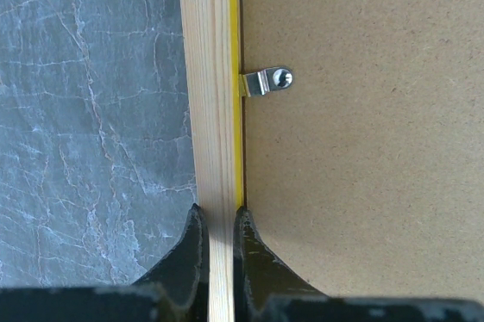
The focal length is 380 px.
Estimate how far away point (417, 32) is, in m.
0.10
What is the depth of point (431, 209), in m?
0.13
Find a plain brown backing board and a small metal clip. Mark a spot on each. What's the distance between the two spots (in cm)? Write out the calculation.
Plain brown backing board: at (418, 146), depth: about 11.8 cm
Small metal clip: at (262, 82), depth: about 12.0 cm
Gap in the image plane: about 5.4 cm
Depth gap = 12.0 - 11.8 = 0.2 cm
Straight-line distance = sqrt(gap in the image plane^2 + depth gap^2) = sqrt(5.4^2 + 0.2^2) = 5.4 cm
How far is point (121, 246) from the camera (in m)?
0.20
